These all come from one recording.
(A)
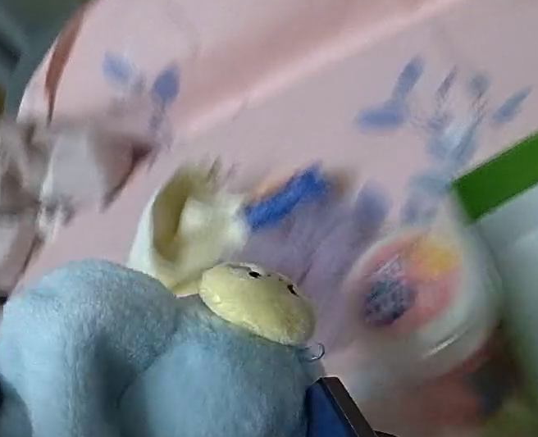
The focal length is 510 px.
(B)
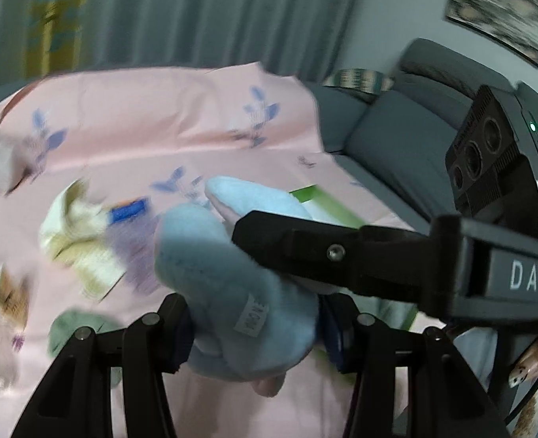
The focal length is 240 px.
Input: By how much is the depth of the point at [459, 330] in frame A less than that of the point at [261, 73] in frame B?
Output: 442 mm
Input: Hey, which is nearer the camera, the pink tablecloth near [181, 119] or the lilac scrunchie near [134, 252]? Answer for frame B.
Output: the lilac scrunchie
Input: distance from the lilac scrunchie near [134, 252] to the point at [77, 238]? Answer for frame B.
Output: approximately 87 mm
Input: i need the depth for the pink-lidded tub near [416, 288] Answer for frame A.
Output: approximately 193 mm
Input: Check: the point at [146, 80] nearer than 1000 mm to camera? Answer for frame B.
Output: yes
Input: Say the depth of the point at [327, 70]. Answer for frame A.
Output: approximately 552 mm
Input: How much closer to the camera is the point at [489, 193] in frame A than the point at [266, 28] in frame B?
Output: 641 mm
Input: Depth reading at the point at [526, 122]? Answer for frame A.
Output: approximately 337 mm
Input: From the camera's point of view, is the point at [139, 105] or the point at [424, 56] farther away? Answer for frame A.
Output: the point at [139, 105]
